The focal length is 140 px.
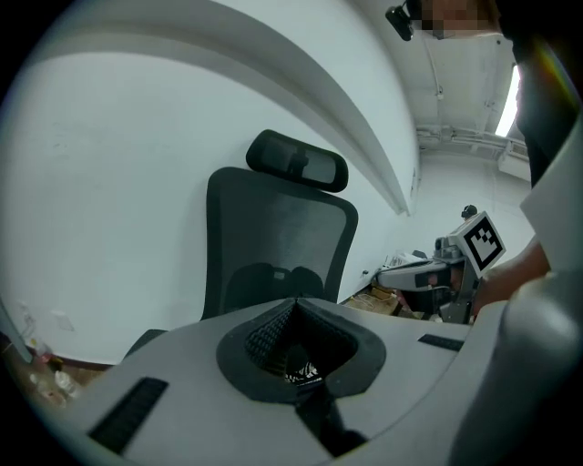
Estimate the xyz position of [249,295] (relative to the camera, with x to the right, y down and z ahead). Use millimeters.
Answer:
(-125, 184, 372)

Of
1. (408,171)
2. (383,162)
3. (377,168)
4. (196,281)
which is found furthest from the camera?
(408,171)

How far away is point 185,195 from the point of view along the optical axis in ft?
1.073

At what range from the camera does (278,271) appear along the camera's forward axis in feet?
1.332

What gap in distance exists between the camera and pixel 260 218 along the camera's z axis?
40.0 centimetres

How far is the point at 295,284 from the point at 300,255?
9.4cm

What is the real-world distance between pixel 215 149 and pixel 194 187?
0.418 ft

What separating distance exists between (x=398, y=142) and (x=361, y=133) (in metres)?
0.664

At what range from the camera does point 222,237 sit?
0.361m

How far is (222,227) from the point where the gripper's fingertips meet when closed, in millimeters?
329

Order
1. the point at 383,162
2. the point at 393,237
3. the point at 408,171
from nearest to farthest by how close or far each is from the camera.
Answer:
the point at 383,162 → the point at 408,171 → the point at 393,237

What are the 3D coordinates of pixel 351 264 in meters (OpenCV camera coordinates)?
(0.534, 0.290, 1.168)

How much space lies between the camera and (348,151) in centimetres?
73.4

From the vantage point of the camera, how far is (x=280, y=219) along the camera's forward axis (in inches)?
16.61

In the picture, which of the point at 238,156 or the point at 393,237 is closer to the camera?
the point at 238,156

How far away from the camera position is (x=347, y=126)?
625 mm

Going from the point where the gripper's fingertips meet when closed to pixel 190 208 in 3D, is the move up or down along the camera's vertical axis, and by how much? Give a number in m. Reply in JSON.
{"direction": "up", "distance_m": 0.123}

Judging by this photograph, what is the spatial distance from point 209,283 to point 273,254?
205 millimetres

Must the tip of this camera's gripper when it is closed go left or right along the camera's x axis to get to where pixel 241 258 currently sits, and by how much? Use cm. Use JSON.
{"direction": "left", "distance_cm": 15.1}

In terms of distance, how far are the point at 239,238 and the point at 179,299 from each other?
325mm

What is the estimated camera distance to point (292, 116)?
0.458 m

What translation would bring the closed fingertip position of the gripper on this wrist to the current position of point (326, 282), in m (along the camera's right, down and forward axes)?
(0.114, 0.124, 0.352)

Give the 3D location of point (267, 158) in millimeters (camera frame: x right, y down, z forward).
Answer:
(-79, -237, 407)

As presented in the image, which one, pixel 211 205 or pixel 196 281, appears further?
pixel 196 281

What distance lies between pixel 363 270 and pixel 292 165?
149.9 centimetres

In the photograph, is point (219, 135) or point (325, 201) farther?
point (325, 201)

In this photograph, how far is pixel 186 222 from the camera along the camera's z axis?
0.347m
